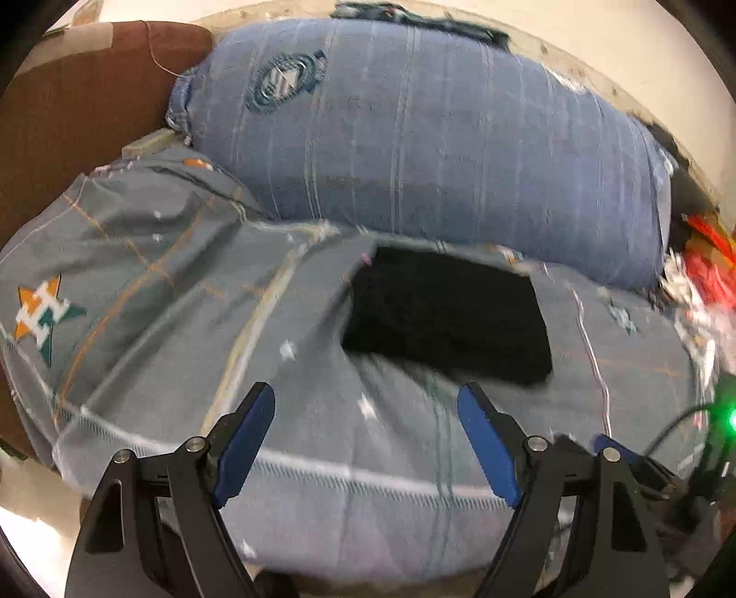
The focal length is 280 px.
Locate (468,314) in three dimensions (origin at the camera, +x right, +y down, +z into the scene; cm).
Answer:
(9.6, 0.6, 25.6)

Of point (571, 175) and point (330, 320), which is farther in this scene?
point (571, 175)

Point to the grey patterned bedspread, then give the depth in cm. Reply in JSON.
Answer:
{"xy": [193, 322], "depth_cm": 28.4}

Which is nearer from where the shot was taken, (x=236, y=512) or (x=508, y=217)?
(x=236, y=512)

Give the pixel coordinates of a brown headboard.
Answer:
[78, 106]

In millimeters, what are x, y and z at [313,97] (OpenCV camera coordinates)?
(-98, -393, 413)

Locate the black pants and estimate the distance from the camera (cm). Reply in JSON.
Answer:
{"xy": [446, 318], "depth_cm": 24.9}

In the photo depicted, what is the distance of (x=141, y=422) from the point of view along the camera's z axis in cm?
18.6

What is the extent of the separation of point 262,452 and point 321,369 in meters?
0.095

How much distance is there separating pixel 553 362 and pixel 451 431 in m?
0.172

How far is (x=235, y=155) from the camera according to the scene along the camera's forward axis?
1.495 ft

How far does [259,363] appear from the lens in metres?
0.255

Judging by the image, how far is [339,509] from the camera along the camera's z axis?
0.574 feet

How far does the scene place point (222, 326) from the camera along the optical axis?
28.2 cm

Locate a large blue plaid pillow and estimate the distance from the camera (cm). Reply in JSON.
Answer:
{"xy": [414, 152], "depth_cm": 45.0}

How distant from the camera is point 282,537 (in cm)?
15.4

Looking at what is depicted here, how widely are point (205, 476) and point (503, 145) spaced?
601 millimetres

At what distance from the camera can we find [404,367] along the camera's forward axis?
0.265 m

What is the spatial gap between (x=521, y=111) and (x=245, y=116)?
1.797ft

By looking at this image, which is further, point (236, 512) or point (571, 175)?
point (571, 175)

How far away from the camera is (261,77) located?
393 mm
